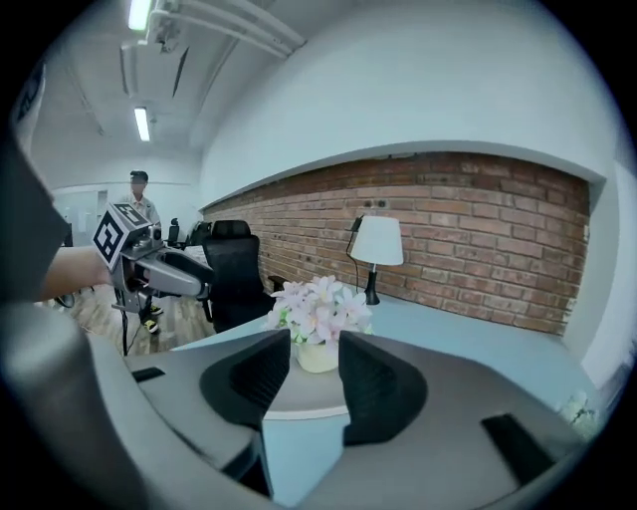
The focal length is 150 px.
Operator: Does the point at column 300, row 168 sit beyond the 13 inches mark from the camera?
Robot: Yes.
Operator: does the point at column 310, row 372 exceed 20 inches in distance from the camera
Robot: No.
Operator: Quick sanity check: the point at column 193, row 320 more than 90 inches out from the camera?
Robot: No.
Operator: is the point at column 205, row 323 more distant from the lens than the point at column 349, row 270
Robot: Yes.
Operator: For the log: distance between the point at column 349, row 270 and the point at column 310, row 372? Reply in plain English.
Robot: A straight line from the point at column 349, row 270 to the point at column 310, row 372 would be 23.0 inches long.
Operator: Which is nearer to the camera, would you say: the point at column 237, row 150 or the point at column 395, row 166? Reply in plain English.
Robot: Checking the point at column 237, row 150 against the point at column 395, row 166, the one with less depth is the point at column 395, row 166.
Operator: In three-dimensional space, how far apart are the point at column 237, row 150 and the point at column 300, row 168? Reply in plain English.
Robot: Measured point to point, the point at column 237, row 150 and the point at column 300, row 168 are 45.2 inches apart.
